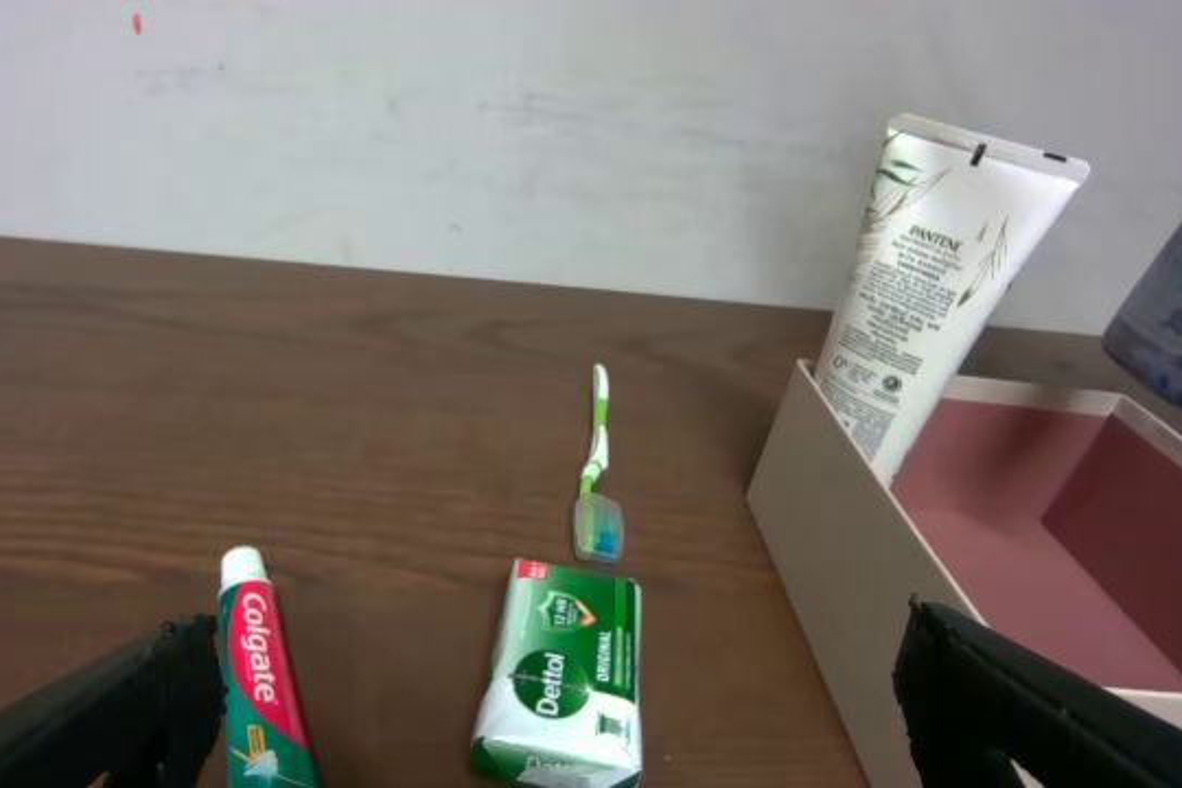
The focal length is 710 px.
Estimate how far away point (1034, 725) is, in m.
0.07
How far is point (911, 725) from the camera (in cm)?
9.3
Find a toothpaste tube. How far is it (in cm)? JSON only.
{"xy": [265, 729], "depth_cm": 23.5}
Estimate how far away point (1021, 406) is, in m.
0.38
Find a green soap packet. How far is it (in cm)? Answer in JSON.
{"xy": [557, 734], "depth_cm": 23.7}
